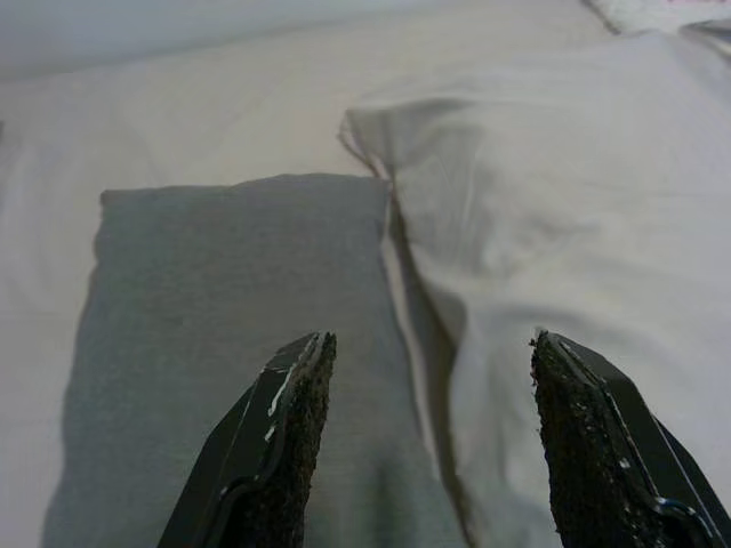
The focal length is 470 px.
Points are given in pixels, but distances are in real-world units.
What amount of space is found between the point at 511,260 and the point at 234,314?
7.17 inches

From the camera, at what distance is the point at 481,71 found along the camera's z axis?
421 mm

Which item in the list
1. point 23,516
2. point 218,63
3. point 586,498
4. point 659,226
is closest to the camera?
point 586,498

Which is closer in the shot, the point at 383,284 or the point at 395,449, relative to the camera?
the point at 395,449

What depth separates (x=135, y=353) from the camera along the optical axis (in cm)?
30.2

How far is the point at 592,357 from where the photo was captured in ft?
0.314

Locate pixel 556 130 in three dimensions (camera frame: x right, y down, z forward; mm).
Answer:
(132, -102, 332)

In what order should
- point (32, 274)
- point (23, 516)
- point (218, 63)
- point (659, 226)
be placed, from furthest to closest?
1. point (218, 63)
2. point (32, 274)
3. point (23, 516)
4. point (659, 226)

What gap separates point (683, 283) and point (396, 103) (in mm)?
317

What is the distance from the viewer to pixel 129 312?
0.322 m

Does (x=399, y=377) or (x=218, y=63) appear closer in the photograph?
(x=399, y=377)

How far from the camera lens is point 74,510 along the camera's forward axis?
0.876ft

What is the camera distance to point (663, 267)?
0.854 ft

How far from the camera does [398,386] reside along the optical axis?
0.310 metres

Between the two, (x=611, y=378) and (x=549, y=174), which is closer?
(x=611, y=378)

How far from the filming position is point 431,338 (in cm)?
39.8

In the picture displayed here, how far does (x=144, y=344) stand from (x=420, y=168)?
0.267 meters

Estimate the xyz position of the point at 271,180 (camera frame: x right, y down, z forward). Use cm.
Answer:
(-8.9, -8.4, 42.2)

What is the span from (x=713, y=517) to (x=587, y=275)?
0.221m

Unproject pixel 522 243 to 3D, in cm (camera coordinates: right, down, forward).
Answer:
(9.6, -2.0, 29.9)

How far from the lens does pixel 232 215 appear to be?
37.3 centimetres

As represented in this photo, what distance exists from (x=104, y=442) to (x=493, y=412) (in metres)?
0.233

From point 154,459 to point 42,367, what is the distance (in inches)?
9.76
